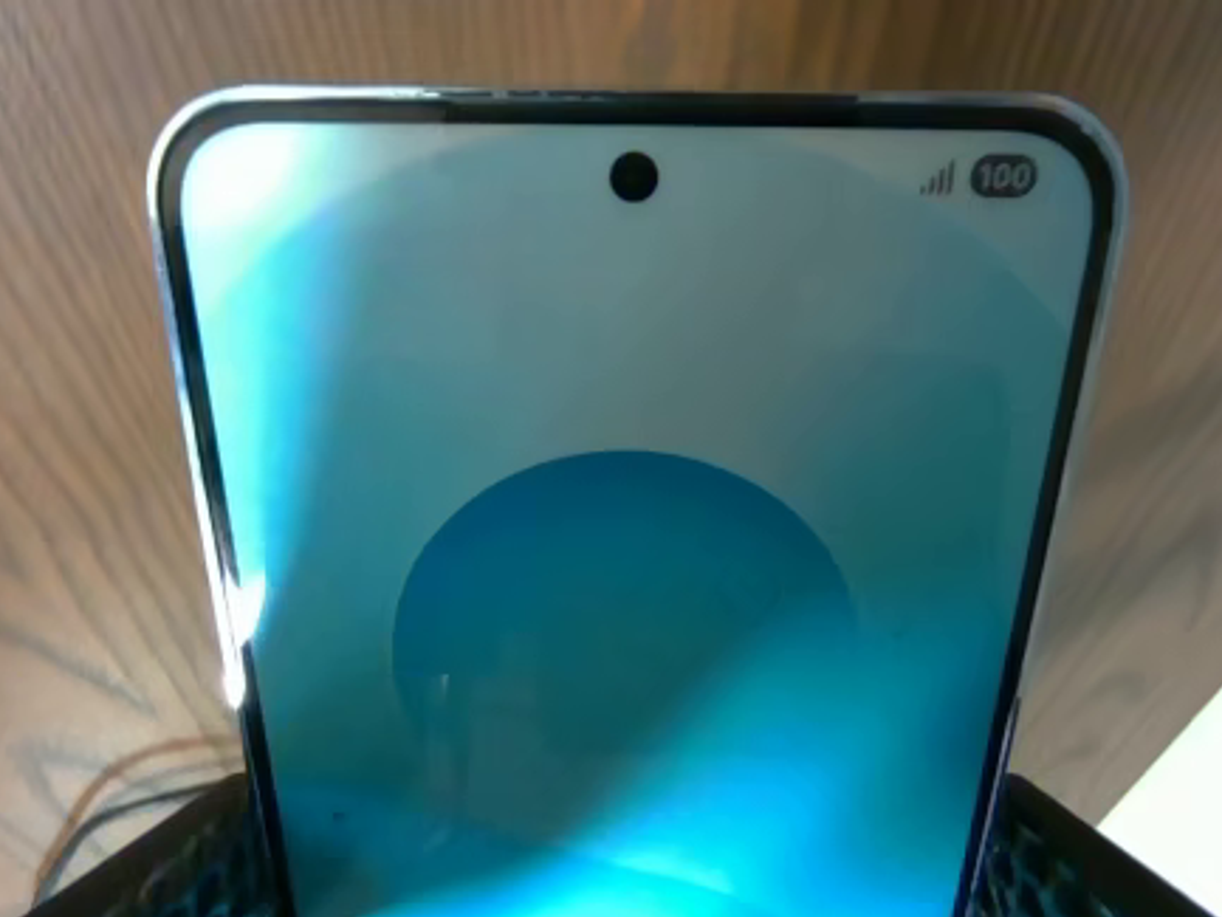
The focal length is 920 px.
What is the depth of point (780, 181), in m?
0.065
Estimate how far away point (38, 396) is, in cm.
21.7
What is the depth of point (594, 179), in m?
0.066
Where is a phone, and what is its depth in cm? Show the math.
Position in the image: (633, 354)
Edges: (208, 550), (1044, 560)
Span in pixels = sqrt((1044 - 208)^2 + (560 - 550)^2) = 836 px
Real span ≈ 7.0 cm
Depth = focal length * real span / span in pixels = 920 * 7.0 / 836 = 7.7 cm
